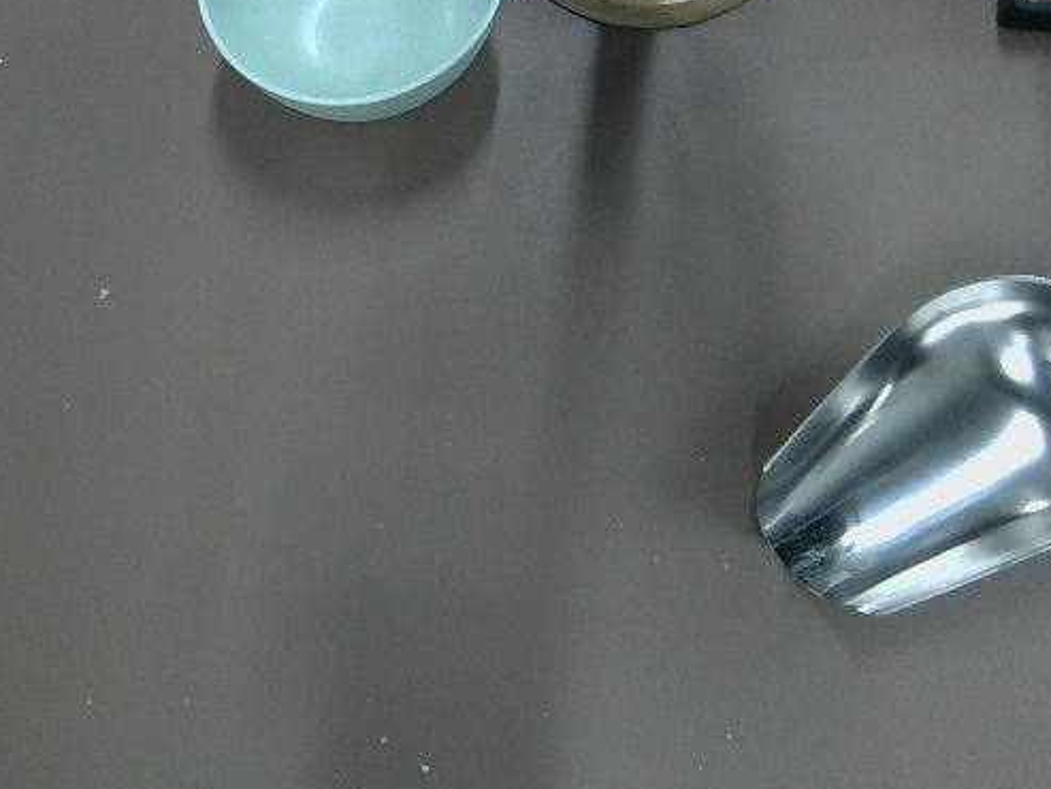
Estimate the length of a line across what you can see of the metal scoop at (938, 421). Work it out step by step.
True span ≈ 9.4 cm
Edge pixels: (898, 327), (1001, 568)
Span in the image = √((1001 - 898)² + (568 - 327)²) = 262 px
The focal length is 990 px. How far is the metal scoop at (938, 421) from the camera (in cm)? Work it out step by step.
Depth = focal length × true span / span in the image = 990 × 9.4 / 262 = 35.5 cm
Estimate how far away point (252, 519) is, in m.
0.417
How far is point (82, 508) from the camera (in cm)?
42.6
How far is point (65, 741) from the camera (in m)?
0.401
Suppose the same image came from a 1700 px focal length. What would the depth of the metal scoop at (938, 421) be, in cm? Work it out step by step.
Depth = focal length × true span / span in the image = 1700 × 9.4 / 262 = 61.0 cm
